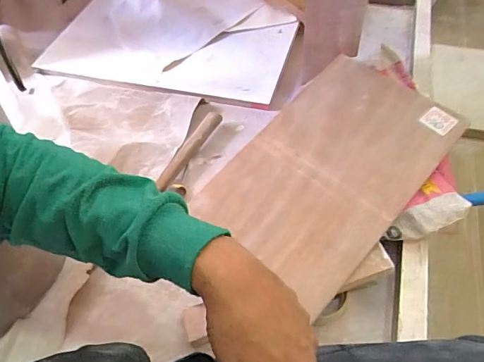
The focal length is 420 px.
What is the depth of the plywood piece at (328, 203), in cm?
66.1
